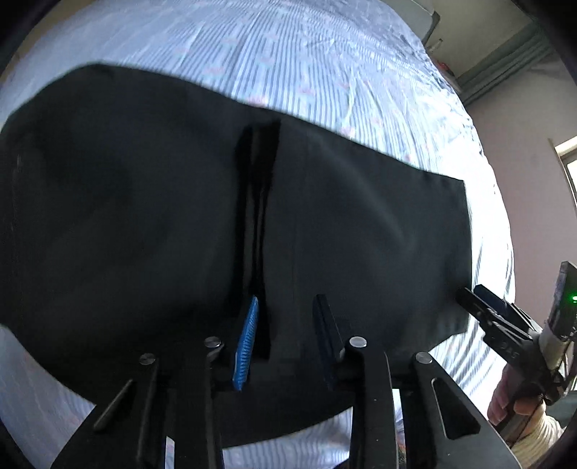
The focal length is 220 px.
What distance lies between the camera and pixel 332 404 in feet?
0.443

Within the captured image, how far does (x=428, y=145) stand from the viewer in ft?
0.818

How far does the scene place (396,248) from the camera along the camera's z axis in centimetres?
19.1

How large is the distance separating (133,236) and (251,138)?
0.111m

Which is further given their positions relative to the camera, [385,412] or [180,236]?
[180,236]

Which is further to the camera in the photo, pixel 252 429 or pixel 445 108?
pixel 445 108

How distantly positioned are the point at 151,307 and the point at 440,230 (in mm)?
295

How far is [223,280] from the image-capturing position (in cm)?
13.8

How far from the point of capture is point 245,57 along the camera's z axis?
0.174 meters

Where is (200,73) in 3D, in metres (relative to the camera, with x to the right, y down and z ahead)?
(-0.081, -0.165, 0.152)

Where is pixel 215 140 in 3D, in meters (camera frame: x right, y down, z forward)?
(-0.051, -0.077, 0.142)

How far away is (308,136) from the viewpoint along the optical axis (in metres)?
0.170

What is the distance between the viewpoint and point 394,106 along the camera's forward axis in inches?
9.60

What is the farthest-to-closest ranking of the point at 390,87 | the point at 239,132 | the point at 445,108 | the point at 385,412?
the point at 445,108 > the point at 390,87 > the point at 239,132 > the point at 385,412

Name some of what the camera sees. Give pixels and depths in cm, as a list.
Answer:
- pants (151, 216): 11.8 cm

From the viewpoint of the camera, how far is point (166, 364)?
0.063 m

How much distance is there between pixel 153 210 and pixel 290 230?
93mm

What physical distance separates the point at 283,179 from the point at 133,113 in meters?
0.133
